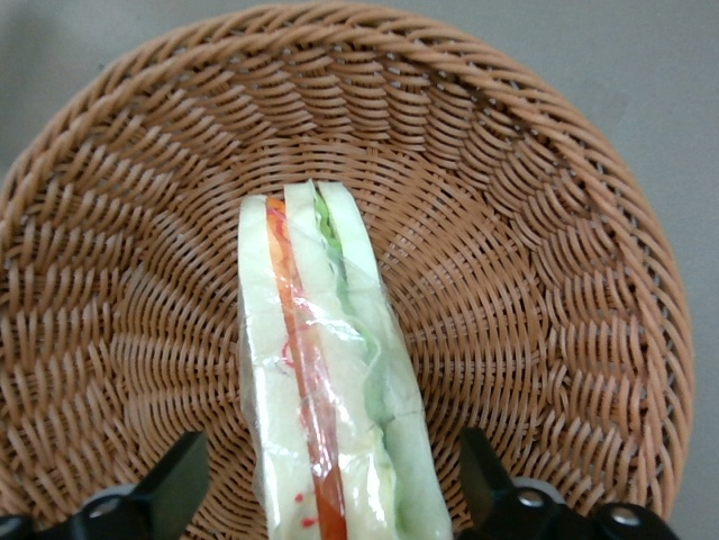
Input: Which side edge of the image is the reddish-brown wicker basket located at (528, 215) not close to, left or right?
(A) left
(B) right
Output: A
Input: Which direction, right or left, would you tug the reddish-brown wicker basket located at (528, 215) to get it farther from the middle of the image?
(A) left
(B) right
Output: B
